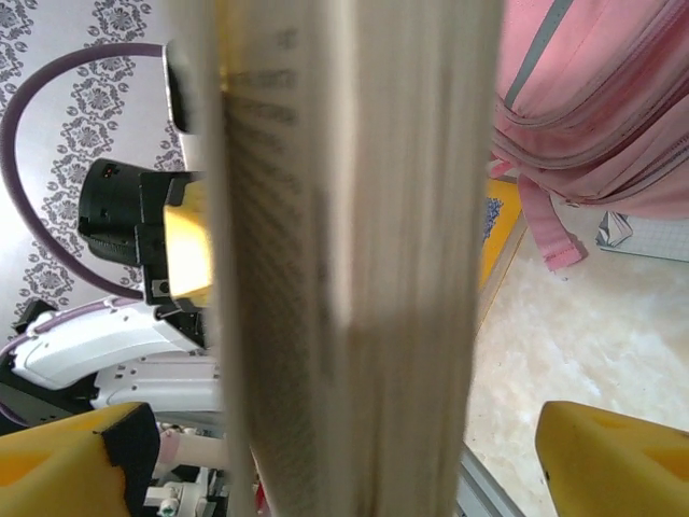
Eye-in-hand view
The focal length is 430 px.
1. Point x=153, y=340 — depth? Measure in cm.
35.4 cm
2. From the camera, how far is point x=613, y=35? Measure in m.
0.235 m
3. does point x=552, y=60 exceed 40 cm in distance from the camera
No
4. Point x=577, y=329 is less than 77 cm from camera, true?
Yes
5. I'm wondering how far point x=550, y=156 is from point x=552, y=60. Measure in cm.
6.1 cm
